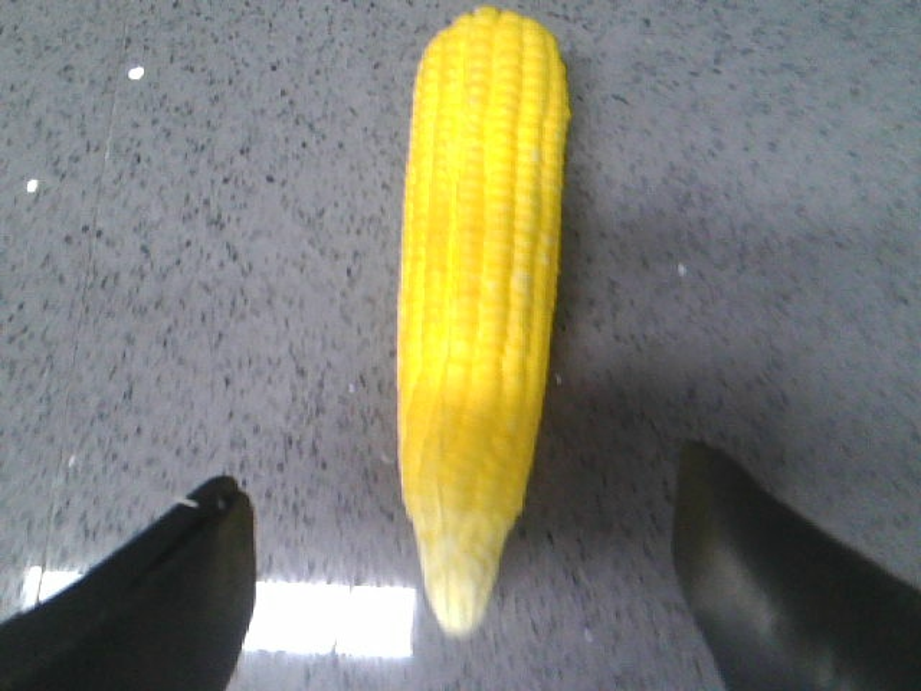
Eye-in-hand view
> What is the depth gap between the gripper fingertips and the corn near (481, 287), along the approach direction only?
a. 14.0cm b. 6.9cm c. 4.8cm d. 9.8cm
d
